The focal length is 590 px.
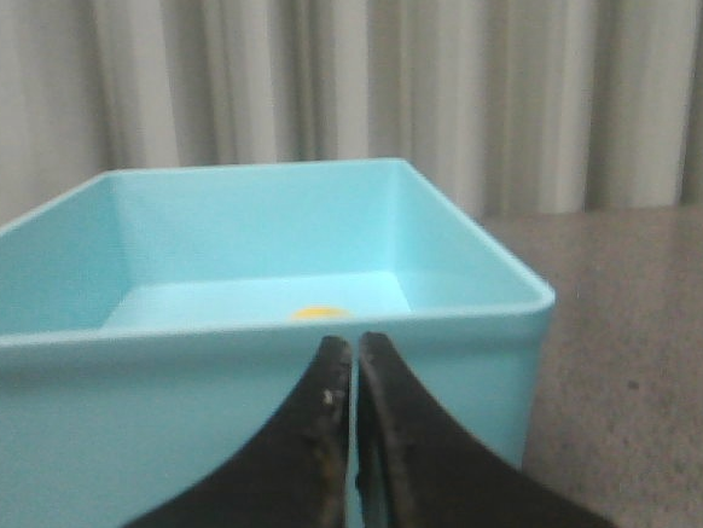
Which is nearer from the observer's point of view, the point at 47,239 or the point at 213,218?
the point at 47,239

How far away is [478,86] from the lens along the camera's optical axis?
65.6 cm

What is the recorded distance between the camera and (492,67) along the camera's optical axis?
665mm

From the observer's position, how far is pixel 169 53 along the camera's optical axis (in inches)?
23.53

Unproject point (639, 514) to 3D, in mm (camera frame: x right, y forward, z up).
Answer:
(116, 247, -100)

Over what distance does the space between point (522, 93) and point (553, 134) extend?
6.1cm

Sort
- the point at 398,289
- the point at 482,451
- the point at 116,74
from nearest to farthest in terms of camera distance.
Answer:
the point at 482,451 < the point at 398,289 < the point at 116,74

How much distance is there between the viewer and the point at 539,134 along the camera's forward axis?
2.291 ft

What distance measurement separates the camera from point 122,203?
1.537 feet

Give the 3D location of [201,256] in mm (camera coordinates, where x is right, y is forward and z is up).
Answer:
(-123, 488, 6)

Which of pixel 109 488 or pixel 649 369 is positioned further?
pixel 649 369

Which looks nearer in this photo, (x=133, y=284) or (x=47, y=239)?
(x=47, y=239)

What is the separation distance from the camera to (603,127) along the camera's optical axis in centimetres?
71.3

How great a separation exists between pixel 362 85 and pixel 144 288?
1.043 ft

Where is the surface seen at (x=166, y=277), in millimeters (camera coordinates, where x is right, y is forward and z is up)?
(-152, 490, -11)

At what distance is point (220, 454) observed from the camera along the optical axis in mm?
197

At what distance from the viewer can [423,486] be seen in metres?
0.07

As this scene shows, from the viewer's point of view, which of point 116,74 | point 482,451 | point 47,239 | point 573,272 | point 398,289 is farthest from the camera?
point 116,74

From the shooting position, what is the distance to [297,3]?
63.2 cm

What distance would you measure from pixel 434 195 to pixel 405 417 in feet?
0.94

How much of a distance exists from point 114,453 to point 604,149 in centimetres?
68.1

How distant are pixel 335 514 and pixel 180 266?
0.45m

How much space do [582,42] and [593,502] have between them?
1.789ft
